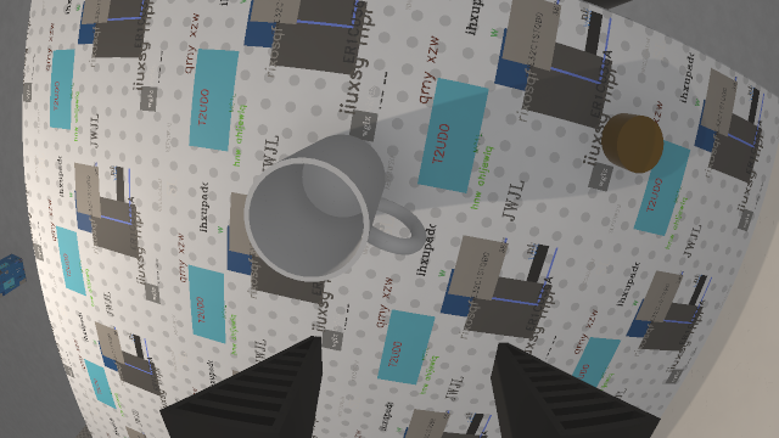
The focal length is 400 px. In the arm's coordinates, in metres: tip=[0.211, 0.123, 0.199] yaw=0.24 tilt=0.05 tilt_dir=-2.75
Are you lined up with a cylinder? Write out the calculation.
Cylinder: at (632, 142)
Where the gripper would land: (412, 249)
Gap right in the image ≈ 0.167 m
Gap up in the image ≈ 0.072 m
Image right, in the arm's axes = (cos(yaw), sin(yaw)) = (cos(0.24), sin(0.24)) = (0.971, 0.238)
Image up, in the arm's axes = (-sin(yaw), cos(yaw)) = (-0.238, 0.971)
Move = gap right * image right + gap up * image up = 0.167 * (0.971, 0.238) + 0.072 * (-0.238, 0.971) = (0.145, 0.110) m
Target = tip + move = (0.211, 0.123) + (0.145, 0.110) = (0.356, 0.233) m
Length of the move = sqrt(0.145^2 + 0.110^2) = 0.182 m
Lined up (within 0.02 m)? 0.182 >= 0.02, so no
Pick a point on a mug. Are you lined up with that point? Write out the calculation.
Mug: at (324, 211)
Where the gripper would land: (412, 249)
Gap right in the image ≈ -0.072 m
Gap up in the image ≈ -0.008 m (measured in the arm's xy plane; from this camera angle, the point appears above the landing spot)
Image right, in the arm's axes = (cos(yaw), sin(yaw)) = (cos(0.24), sin(0.24)) = (0.971, 0.238)
Image up, in the arm's axes = (-sin(yaw), cos(yaw)) = (-0.238, 0.971)
Move = gap right * image right + gap up * image up = -0.072 * (0.971, 0.238) + (-0.008) * (-0.238, 0.971) = (-0.068, -0.025) m
Target = tip + move = (0.211, 0.123) + (-0.068, -0.025) = (0.143, 0.098) m
Length of the move = sqrt((-0.068)^2 + (-0.025)^2) = 0.072 m
Lined up (within 0.02 m)? 0.072 >= 0.02, so no
